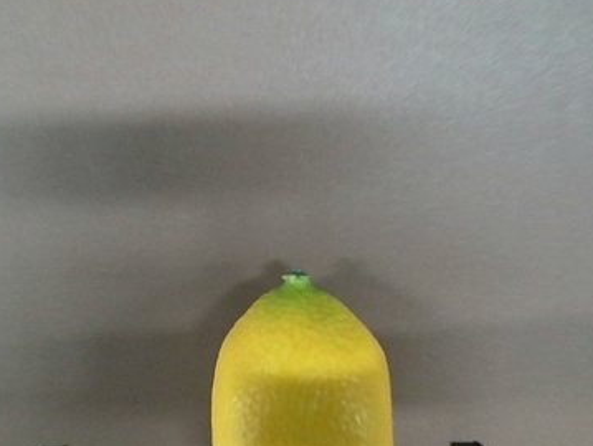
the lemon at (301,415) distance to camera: 186 millimetres
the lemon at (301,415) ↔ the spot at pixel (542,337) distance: 101 millimetres
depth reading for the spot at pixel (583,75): 214 millimetres
